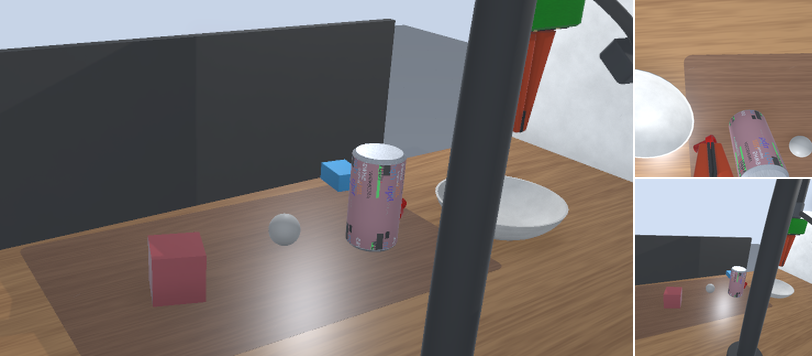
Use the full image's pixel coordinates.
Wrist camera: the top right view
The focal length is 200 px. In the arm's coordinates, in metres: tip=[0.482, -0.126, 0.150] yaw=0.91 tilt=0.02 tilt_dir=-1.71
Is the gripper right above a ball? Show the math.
Ball: pixel (801, 146)
Going straight down, the gripper lands at: (703, 52)
Gap right in the picture ≈ 0.177 m
Gap up in the picture ≈ -0.163 m
Picture right, in the arm's axes = (cos(yaw), sin(yaw)) = (cos(0.91), sin(0.91)) = (0.614, 0.790)
Picture up, in the arm's axes = (-sin(yaw), cos(yaw)) = (-0.790, 0.614)
Move = gap right × picture right + gap up × picture up = 0.177 × (0.614, 0.790) + (-0.163) × (-0.790, 0.614) = (0.237, 0.040) m
Goal = tip + move = (0.482, -0.126) + (0.237, 0.040) = (0.719, -0.086) m
Length of the move = √(0.237² + 0.040²) = 0.240 m
Lined up (within 0.02 m)? 0.240 ≥ 0.02, so no
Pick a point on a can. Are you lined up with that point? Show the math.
Can: pixel (756, 153)
Going straight down, the gripper lands at: (703, 52)
Gap right in the picture ≈ 0.071 m
Gap up in the picture ≈ -0.102 m
Picture right, in the arm's axes = (cos(yaw), sin(yaw)) = (cos(0.91), sin(0.91)) = (0.614, 0.790)
Picture up, in the arm's axes = (-sin(yaw), cos(yaw)) = (-0.790, 0.614)
Move = gap right × picture right + gap up × picture up = 0.071 × (0.614, 0.790) + (-0.102) × (-0.790, 0.614) = (0.124, -0.007) m
Goal = tip + move = (0.482, -0.126) + (0.124, -0.007) = (0.606, -0.133) m
Length of the move = √(0.124² + (-0.007)²) = 0.124 m
Lined up (within 0.02 m)? 0.124 ≥ 0.02, so no
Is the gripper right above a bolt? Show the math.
Bolt: pixel (708, 139)
Going straight down, the gripper lands at: (703, 52)
Gap right in the picture ≈ 0.011 m
Gap up in the picture ≈ -0.160 m
Picture right, in the arm's axes = (cos(yaw), sin(yaw)) = (cos(0.91), sin(0.91)) = (0.614, 0.790)
Picture up, in the arm's axes = (-sin(yaw), cos(yaw)) = (-0.790, 0.614)
Move = gap right × picture right + gap up × picture up = 0.011 × (0.614, 0.790) + (-0.160) × (-0.790, 0.614) = (0.133, -0.090) m
Goal = tip + move = (0.482, -0.126) + (0.133, -0.090) = (0.615, -0.216) m
Length of the move = √(0.133² + (-0.090)²) = 0.161 m
Lined up (within 0.02 m)? 0.161 ≥ 0.02, so no
